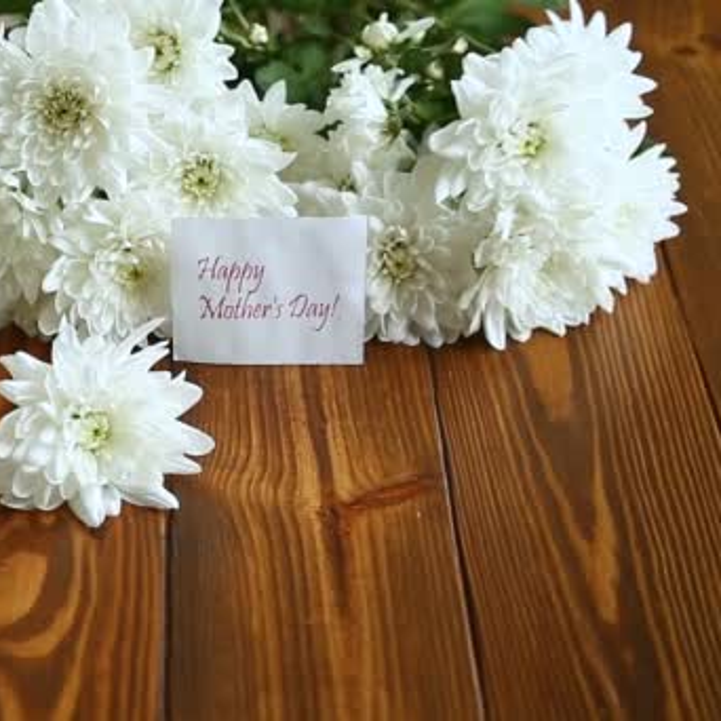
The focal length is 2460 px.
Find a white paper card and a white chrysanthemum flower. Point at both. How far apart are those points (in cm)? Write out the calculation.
White paper card: pixel (268, 289), depth: about 89.9 cm
White chrysanthemum flower: pixel (91, 429), depth: about 83.3 cm
Difference in the image plane: about 8.1 cm
Depth difference = 89.9 - 83.3 = 6.6 cm
Distance = sqrt(difference in the image plane^2 + depth difference^2) = sqrt(8.1^2 + 6.6^2) = 10.4 cm
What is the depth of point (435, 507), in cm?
84.7
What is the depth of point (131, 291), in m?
0.899
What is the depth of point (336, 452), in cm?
87.2
